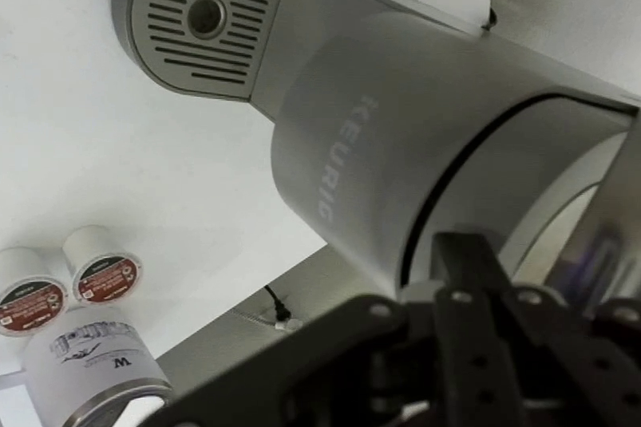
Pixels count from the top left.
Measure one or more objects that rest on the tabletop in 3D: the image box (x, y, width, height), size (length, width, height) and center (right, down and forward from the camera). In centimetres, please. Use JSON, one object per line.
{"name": "coffee pod", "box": [62, 226, 80, 79], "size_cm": [4.4, 4.2, 4.9], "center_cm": [-16.7, 3.4, 44.9]}

